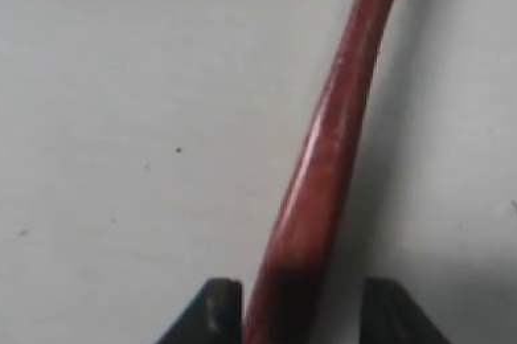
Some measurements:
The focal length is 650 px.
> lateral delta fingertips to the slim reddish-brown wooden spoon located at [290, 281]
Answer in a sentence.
The TCP must translate sideways to align with the slim reddish-brown wooden spoon located at [290, 281], by 0.1 in to the left.
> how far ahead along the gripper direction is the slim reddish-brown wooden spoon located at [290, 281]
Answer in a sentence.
For the fingertips to be even with the slim reddish-brown wooden spoon located at [290, 281], the arm must advance 0.7 in.
